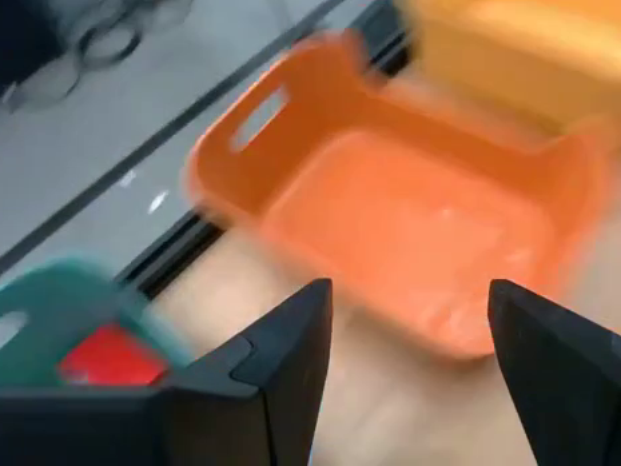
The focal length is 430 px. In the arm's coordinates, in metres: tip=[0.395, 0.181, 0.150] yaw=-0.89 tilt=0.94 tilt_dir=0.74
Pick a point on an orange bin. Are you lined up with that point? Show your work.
Orange bin: pixel (406, 226)
Spot straight below the gripper: (411, 418)
Offset right in the picture ≈ 0.002 m
Offset up in the picture ≈ 0.119 m
Picture right, in the arm's axes = (cos(yaw), sin(yaw)) = (cos(-0.89), sin(-0.89)) = (0.629, -0.777)
Picture up, in the arm's axes = (-sin(yaw), cos(yaw)) = (0.777, 0.629)
Move = offset right × picture right + offset up × picture up = 0.002 × (0.629, -0.777) + 0.119 × (0.777, 0.629) = (0.094, 0.073) m
Goal = tip + move = (0.395, 0.181) + (0.094, 0.073) = (0.489, 0.254) m
Distance to move = √(0.094² + 0.073²) = 0.119 m
Lined up (within 0.02 m)? 0.119 ≥ 0.02, so no
